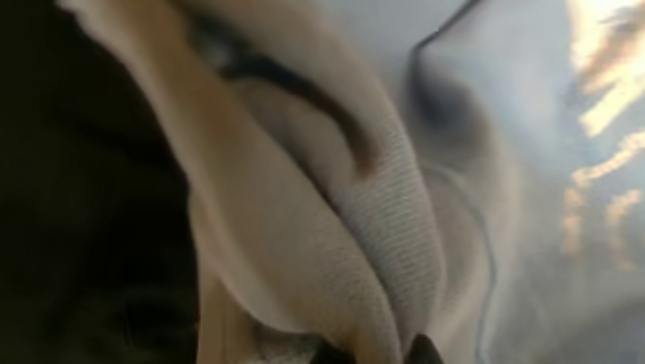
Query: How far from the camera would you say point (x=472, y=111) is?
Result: 25.8 cm
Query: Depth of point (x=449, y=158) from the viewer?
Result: 26.5 cm
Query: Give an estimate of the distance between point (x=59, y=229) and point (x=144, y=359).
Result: 6.8 cm
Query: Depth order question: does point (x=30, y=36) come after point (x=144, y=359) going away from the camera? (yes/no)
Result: no
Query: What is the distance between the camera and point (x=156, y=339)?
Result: 28.4 cm
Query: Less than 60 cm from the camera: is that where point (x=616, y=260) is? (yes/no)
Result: yes
